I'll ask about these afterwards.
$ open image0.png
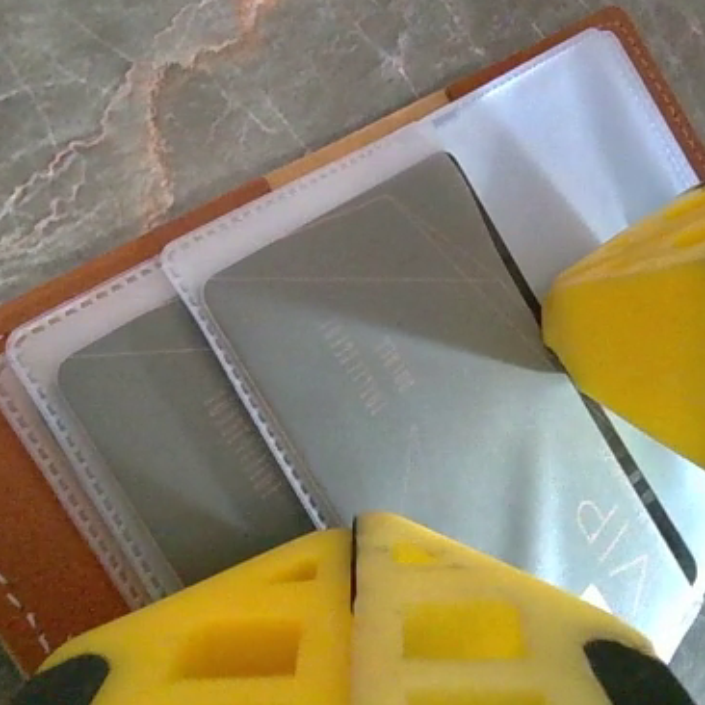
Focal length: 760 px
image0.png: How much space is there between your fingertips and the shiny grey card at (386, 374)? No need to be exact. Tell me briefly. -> That's about 3 centimeters.
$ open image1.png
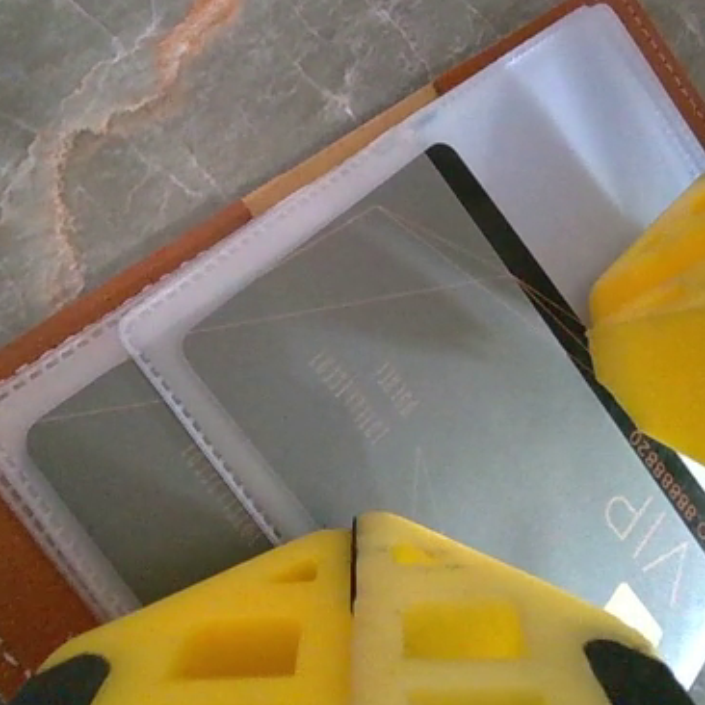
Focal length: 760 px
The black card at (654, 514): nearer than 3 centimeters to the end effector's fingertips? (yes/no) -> No.
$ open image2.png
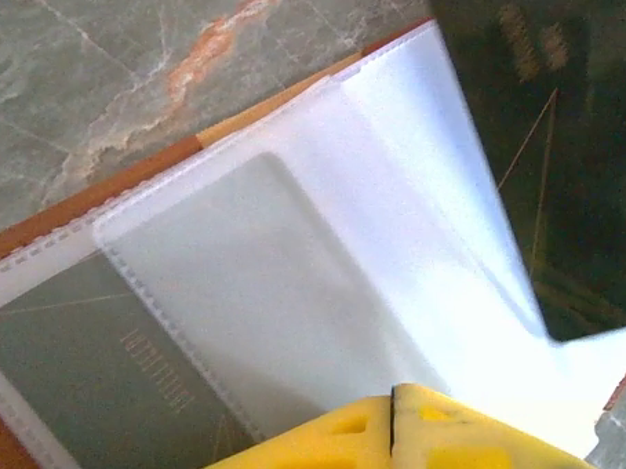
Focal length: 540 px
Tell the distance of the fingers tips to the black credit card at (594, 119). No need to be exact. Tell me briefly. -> Distance is 7 centimeters.
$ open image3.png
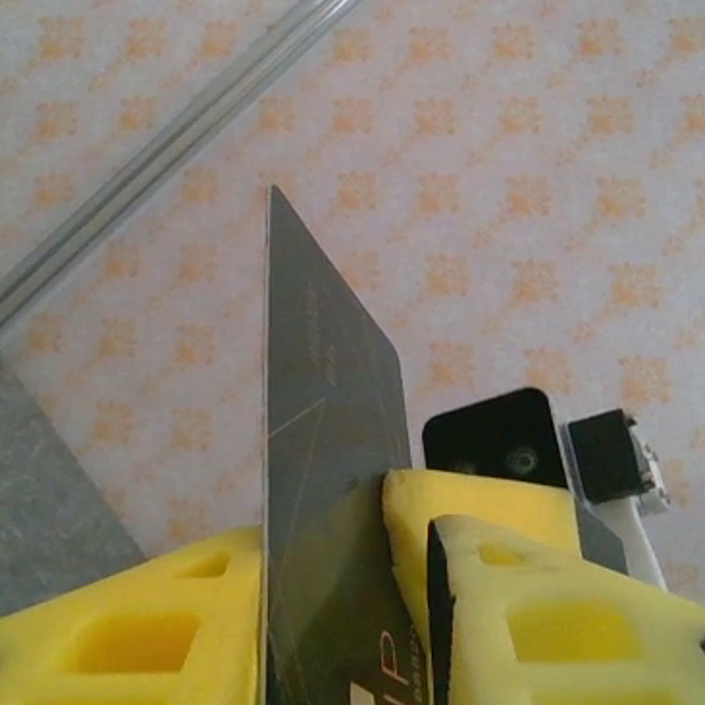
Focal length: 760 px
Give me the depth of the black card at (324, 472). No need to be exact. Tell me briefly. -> Estimated at 10 centimeters.
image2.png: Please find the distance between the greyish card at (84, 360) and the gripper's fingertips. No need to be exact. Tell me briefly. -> 5 centimeters away.
